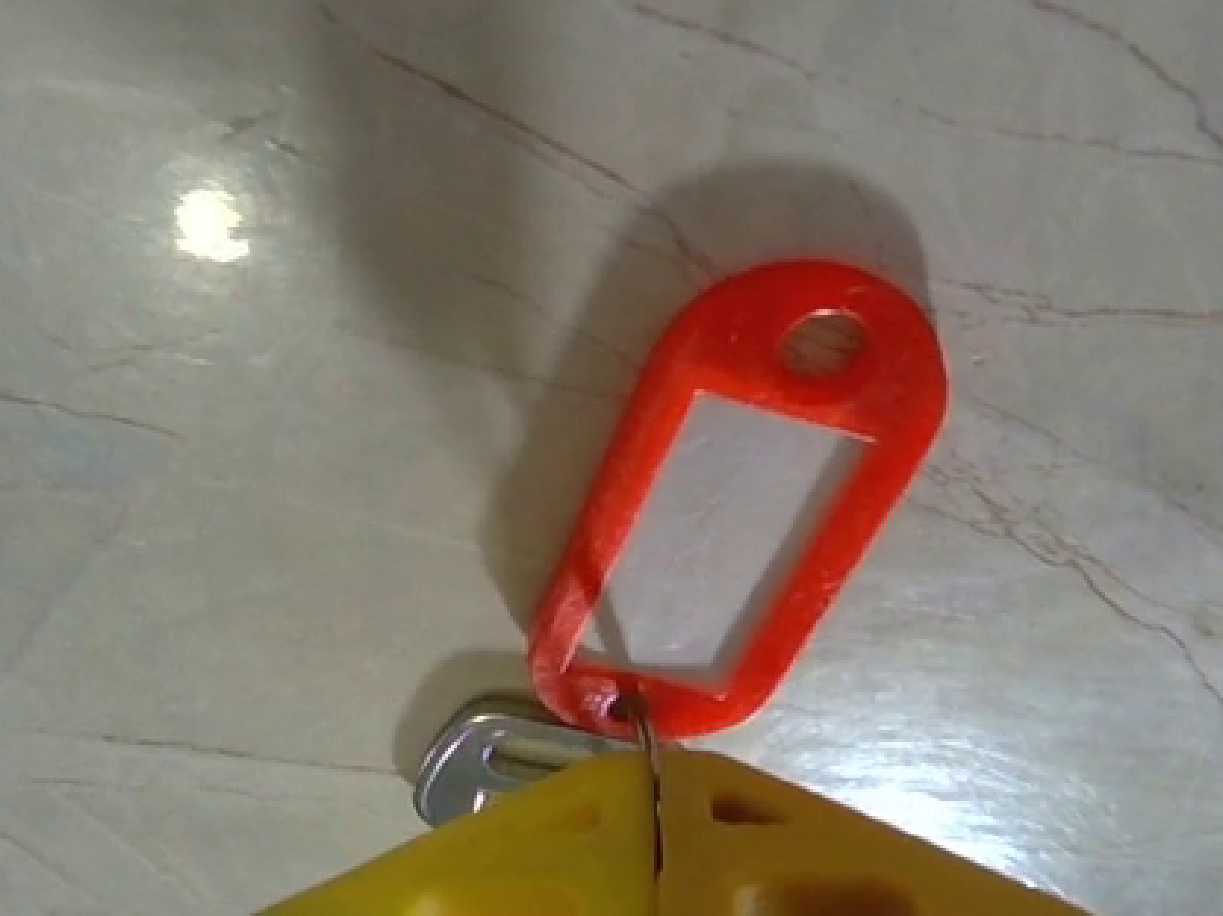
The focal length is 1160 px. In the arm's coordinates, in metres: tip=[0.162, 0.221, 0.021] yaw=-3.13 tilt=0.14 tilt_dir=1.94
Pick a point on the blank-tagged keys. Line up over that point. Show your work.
Blank-tagged keys: pixel (726, 513)
Spot straight below the gripper: (648, 702)
Offset right in the image: about 0.006 m
Offset up in the image: about 0.021 m
Image right, in the arm's axes = (cos(yaw), sin(yaw)) = (cos(-3.13), sin(-3.13)) = (-1.000, -0.012)
Image up, in the arm's axes = (-sin(yaw), cos(yaw)) = (0.012, -1.000)
Move = offset right * image right + offset up * image up = 0.006 * (-1.000, -0.012) + 0.021 * (0.012, -1.000) = (-0.006, -0.021) m
Target = tip + move = (0.162, 0.221) + (-0.006, -0.021) = (0.156, 0.200) m
Length of the move = sqrt((-0.006)^2 + (-0.021)^2) = 0.022 m
Already lined up (within 0.02 m)? 0.022 >= 0.02, so no
